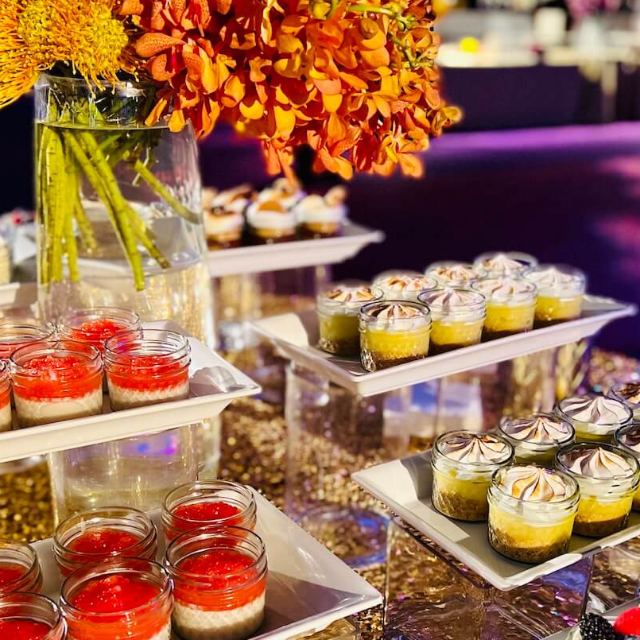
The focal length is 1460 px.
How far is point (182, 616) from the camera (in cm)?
81.3
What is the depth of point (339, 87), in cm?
78.8
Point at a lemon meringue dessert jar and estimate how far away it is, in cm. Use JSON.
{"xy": [531, 511], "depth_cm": 84.8}
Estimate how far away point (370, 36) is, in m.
0.78
